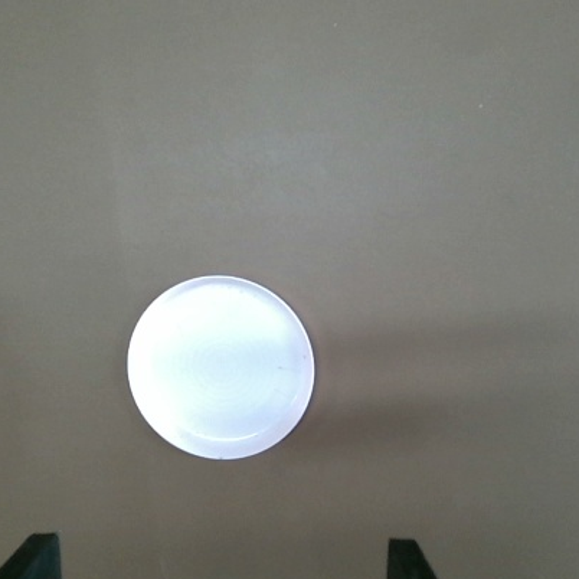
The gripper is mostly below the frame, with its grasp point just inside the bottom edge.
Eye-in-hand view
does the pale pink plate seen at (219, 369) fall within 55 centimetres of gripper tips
yep

